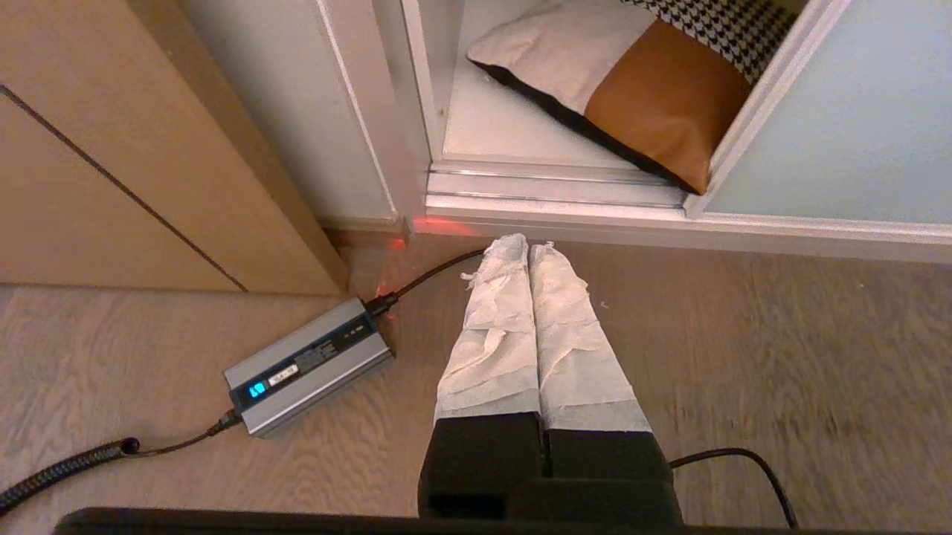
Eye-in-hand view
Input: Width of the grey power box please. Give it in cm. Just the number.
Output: 10.2
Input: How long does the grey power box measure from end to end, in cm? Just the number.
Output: 21.1
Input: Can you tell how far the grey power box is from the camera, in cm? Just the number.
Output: 67.3
